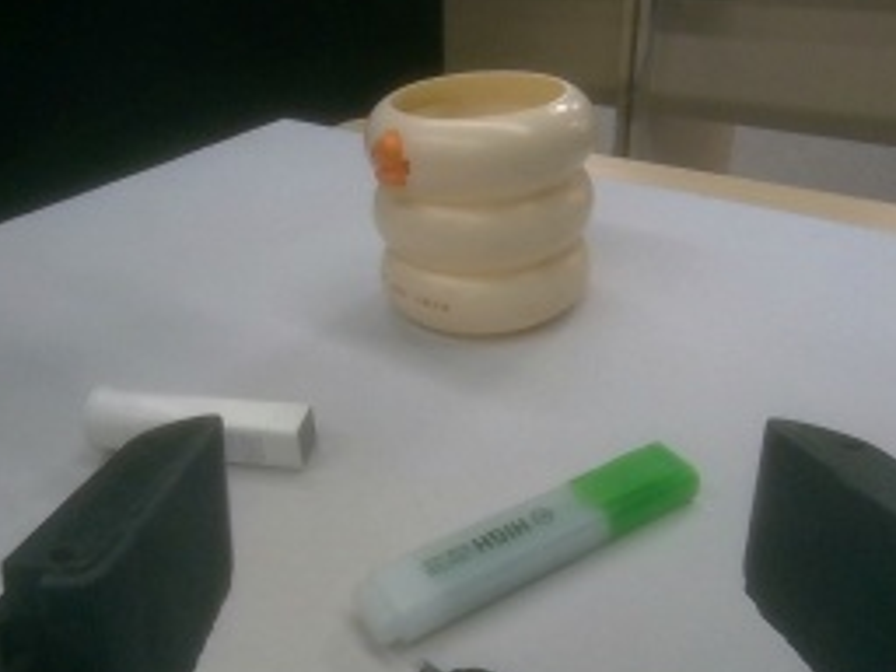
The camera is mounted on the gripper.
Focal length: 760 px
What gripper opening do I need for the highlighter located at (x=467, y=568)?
Best guess: 23 millimeters.
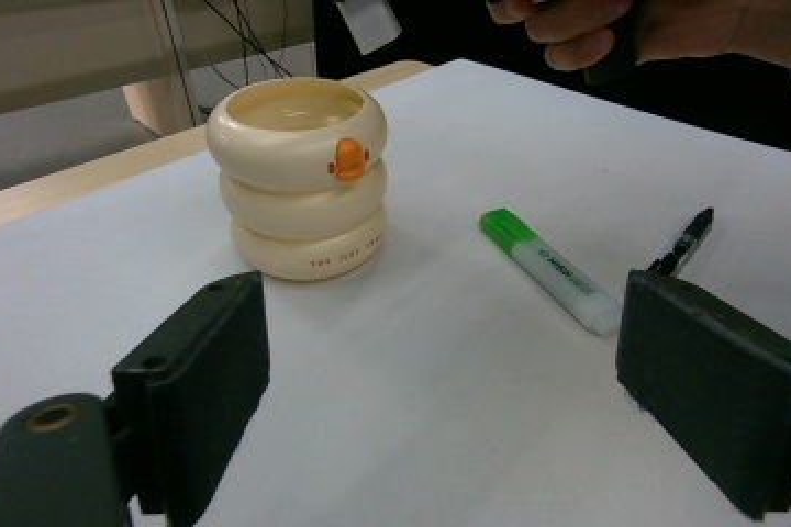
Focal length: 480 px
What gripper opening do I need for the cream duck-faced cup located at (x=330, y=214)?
Best guess: 95 millimeters.
